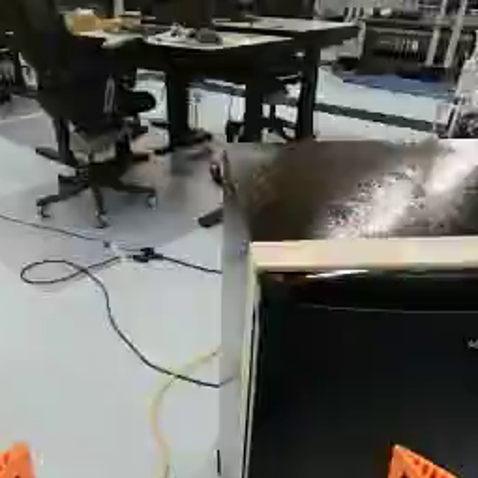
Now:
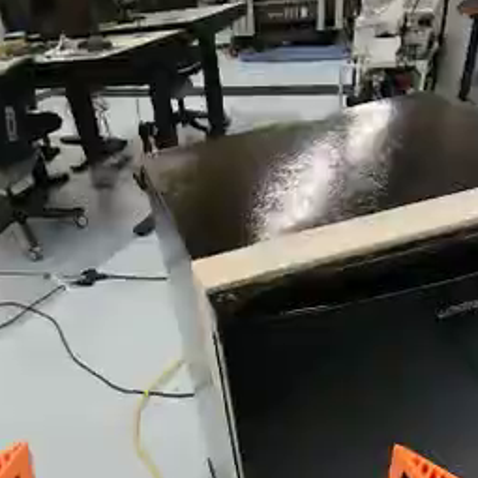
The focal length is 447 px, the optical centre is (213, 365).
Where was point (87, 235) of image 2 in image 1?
[153, 215]
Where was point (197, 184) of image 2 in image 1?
[275, 176]
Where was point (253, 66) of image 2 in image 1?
[352, 88]
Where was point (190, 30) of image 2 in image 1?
[298, 41]
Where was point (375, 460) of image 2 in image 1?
[379, 475]
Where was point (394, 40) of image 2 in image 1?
out of view
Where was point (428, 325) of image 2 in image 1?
[459, 352]
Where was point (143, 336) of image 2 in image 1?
[184, 321]
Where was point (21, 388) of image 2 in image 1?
[60, 343]
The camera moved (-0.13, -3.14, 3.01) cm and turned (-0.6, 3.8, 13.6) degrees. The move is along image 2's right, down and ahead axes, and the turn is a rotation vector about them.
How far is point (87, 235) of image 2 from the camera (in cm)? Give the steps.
Match in image 1: (153, 215)
Lens distortion: small
Without the rotation = (153, 215) rotated by (0.6, -3.8, -13.6) degrees = (88, 230)
Parallax in y = 230 - 235 = -5 px, too small to triangulate
Estimated depth ~ 232.3 cm
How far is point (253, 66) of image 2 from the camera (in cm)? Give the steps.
Match in image 1: (352, 88)
Lens distortion: small
Without the rotation = (352, 88) rotated by (0.6, -3.8, -13.6) degrees = (253, 64)
Parallax in y = 64 - 66 = -2 px, too small to triangulate
Estimated depth ~ 537.3 cm
